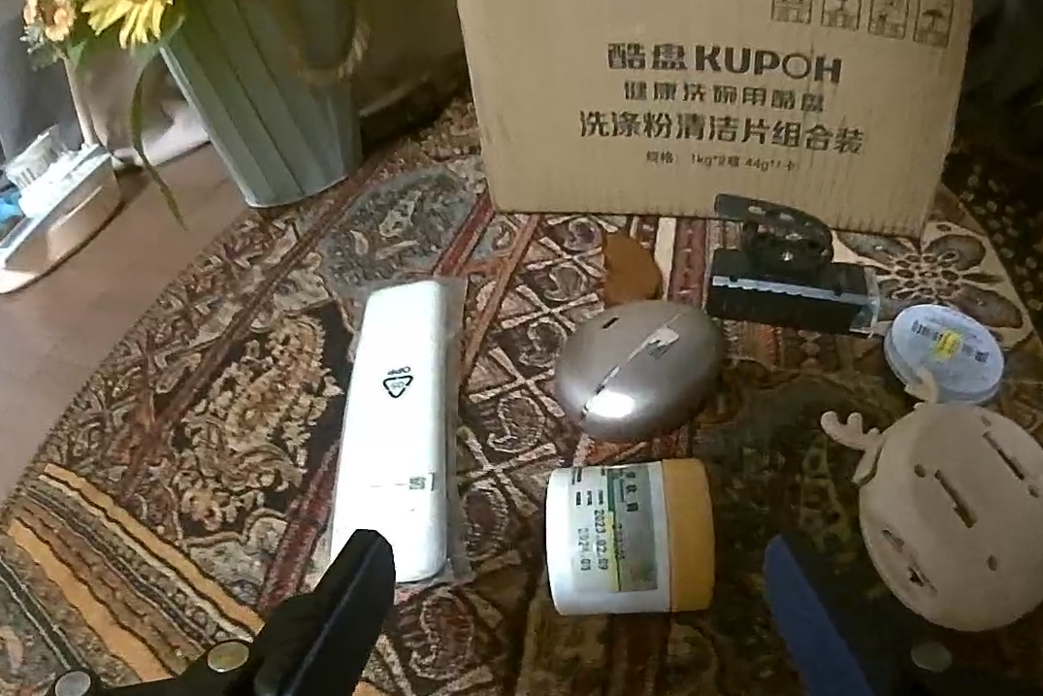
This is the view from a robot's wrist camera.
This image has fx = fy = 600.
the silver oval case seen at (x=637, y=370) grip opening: 5.5 cm
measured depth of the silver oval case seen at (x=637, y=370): 18.6 cm
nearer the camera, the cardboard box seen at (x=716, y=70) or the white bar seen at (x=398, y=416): the white bar
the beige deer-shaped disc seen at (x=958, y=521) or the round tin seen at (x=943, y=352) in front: the beige deer-shaped disc
